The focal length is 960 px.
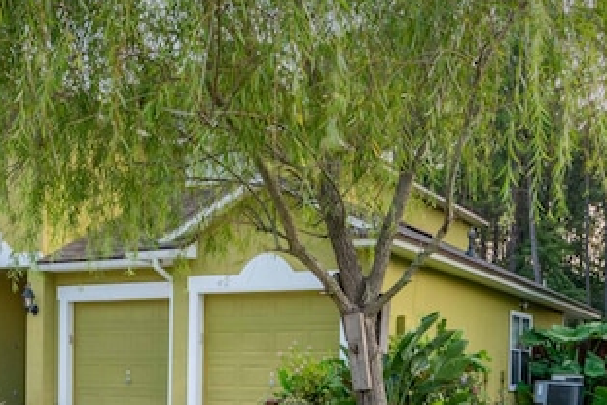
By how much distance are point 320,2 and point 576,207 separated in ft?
100

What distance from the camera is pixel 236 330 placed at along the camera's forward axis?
47.4 feet

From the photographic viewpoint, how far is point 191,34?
431 centimetres

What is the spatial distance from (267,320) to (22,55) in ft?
33.2

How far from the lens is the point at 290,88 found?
4.41 meters

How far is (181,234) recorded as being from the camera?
23.1 ft

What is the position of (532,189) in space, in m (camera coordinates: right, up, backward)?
(1.18, 0.07, -5.10)

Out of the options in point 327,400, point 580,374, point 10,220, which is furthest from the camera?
point 580,374

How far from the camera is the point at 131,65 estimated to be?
4.64 meters

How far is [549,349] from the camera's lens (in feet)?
62.0

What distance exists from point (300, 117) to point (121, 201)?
61.1 inches

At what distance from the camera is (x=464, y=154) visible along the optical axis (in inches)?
228

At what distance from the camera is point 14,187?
5179mm

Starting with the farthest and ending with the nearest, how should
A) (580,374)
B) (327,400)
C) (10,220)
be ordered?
(580,374)
(327,400)
(10,220)

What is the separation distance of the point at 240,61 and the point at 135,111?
591 millimetres

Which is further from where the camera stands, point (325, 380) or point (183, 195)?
point (325, 380)

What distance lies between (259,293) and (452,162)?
8.93 meters

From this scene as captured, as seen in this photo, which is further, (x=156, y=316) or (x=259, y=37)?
(x=156, y=316)

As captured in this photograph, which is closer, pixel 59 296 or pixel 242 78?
pixel 242 78

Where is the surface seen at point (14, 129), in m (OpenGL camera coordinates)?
(-1.34, 0.34, -4.36)

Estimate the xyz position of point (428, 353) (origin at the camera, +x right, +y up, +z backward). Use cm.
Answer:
(155, -188, -1216)

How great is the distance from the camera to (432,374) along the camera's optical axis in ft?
39.8

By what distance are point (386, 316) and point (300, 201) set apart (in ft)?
23.0
